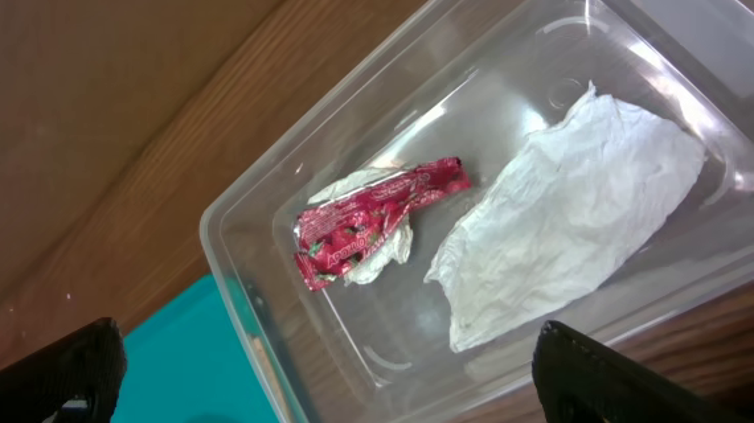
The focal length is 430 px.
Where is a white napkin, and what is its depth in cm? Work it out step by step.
Location: (599, 176)
Opposite edges: (451, 319), (660, 118)
Apparent size = sqrt((660 - 451)^2 + (319 - 118)^2) = 290 px
Physical size: about 17.5 cm
Depth = focal length * physical size / apparent size = 430 * 17.5 / 290 = 25.9 cm
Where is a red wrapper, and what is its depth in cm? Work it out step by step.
Location: (344, 229)
Opposite edges: (295, 261), (450, 158)
Apparent size = sqrt((450 - 295)^2 + (261 - 158)^2) = 186 px
Physical size: about 13.3 cm
Depth = focal length * physical size / apparent size = 430 * 13.3 / 186 = 30.7 cm
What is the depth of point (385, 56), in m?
0.259
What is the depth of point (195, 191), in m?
0.470
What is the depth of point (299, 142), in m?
0.280
